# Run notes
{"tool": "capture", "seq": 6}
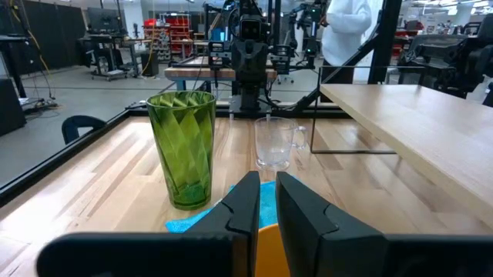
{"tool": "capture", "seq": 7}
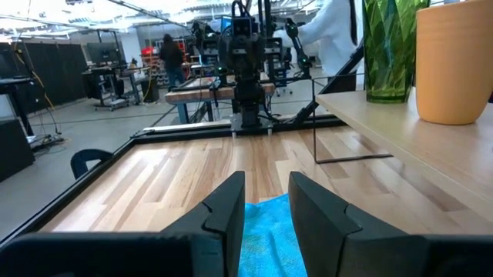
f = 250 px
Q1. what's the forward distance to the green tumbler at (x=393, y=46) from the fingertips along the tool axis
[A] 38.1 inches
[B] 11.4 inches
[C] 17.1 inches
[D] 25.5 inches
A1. [B]

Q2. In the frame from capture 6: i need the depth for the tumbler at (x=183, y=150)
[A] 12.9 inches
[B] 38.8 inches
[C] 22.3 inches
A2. [A]

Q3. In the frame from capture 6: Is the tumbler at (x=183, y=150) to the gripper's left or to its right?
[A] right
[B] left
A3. [B]

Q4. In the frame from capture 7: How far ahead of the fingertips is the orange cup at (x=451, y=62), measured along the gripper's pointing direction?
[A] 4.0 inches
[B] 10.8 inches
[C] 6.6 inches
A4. [C]

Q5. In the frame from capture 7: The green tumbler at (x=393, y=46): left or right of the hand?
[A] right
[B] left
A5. [A]

